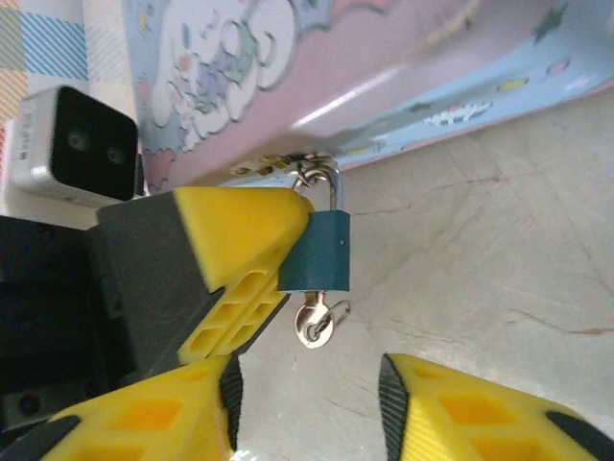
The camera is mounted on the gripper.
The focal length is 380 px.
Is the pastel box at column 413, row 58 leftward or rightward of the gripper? right
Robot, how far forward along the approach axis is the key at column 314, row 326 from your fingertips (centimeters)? 2.5
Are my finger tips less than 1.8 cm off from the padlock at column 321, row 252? no
